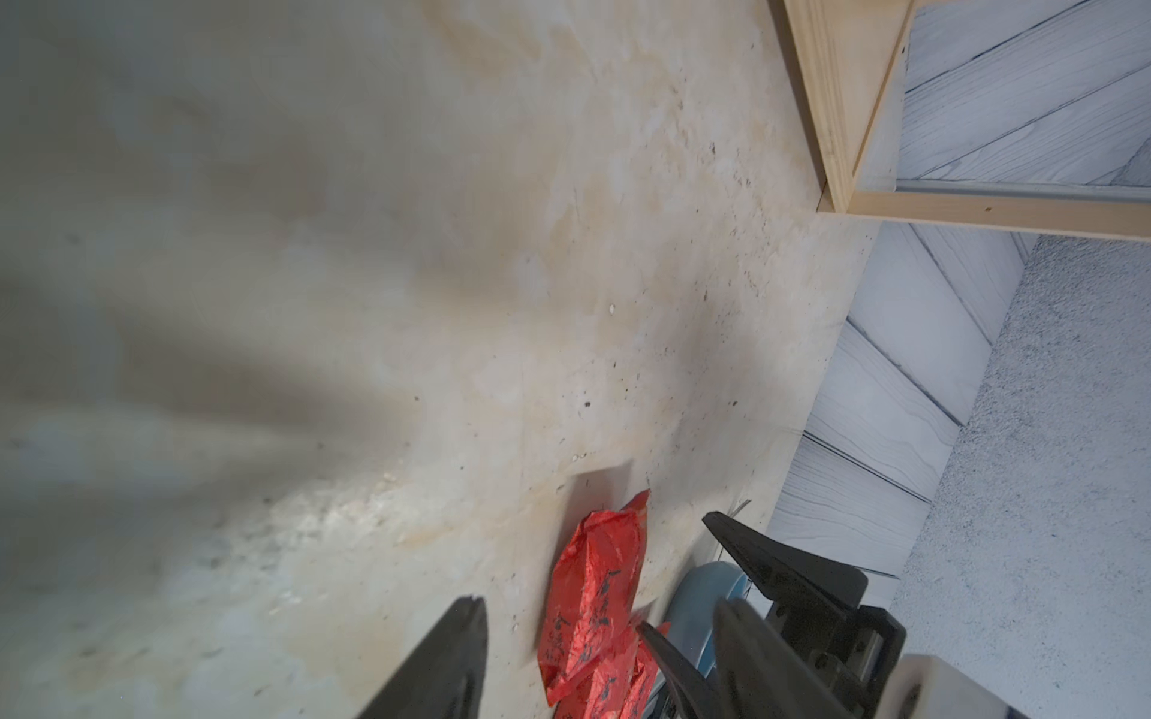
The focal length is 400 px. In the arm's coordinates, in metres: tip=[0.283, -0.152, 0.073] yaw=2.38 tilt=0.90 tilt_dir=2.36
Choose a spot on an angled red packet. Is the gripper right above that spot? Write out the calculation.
Angled red packet: pixel (601, 558)
Where the gripper would land: (442, 491)
Error right in the picture ≈ 0.055 m
Error up in the picture ≈ -0.064 m
Picture right, in the arm's axes = (cos(yaw), sin(yaw)) = (cos(2.38), sin(2.38)) = (-0.724, 0.690)
Picture up, in the arm's axes = (-sin(yaw), cos(yaw)) = (-0.690, -0.724)
Move = error right * picture right + error up * picture up = 0.055 * (-0.724, 0.690) + (-0.064) * (-0.690, -0.724) = (0.004, 0.084) m
New position = tip + move = (0.283, -0.152) + (0.004, 0.084) = (0.287, -0.068) m
Length of the move = sqrt(0.004^2 + 0.084^2) = 0.084 m
Lined up (within 0.02 m)? 0.084 >= 0.02, so no
